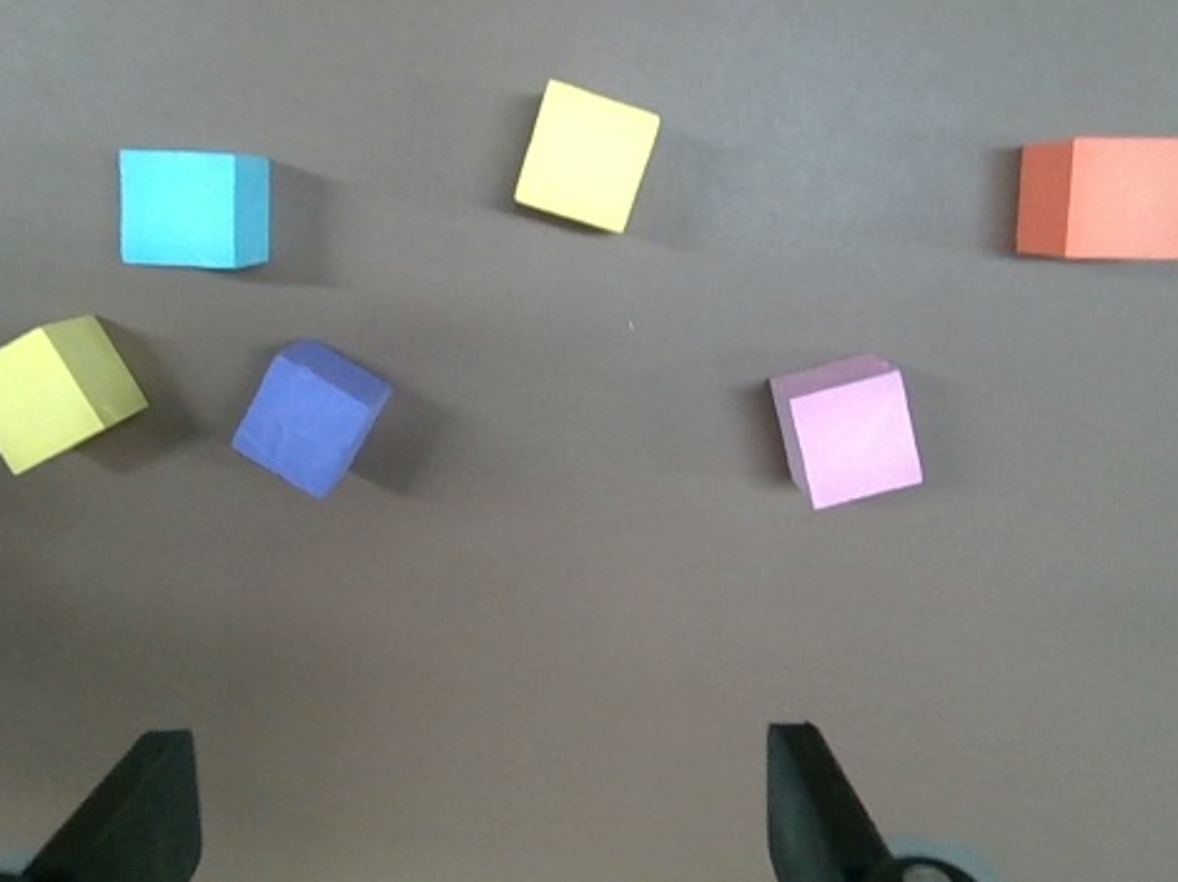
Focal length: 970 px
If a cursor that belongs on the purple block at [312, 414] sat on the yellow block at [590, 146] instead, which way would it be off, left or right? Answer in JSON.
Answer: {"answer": "right"}
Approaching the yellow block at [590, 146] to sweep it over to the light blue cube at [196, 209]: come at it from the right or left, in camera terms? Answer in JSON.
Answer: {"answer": "right"}
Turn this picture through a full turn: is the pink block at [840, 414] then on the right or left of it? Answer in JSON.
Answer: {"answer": "right"}
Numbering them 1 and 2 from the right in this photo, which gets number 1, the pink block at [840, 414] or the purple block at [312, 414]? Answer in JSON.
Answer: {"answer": "the pink block"}
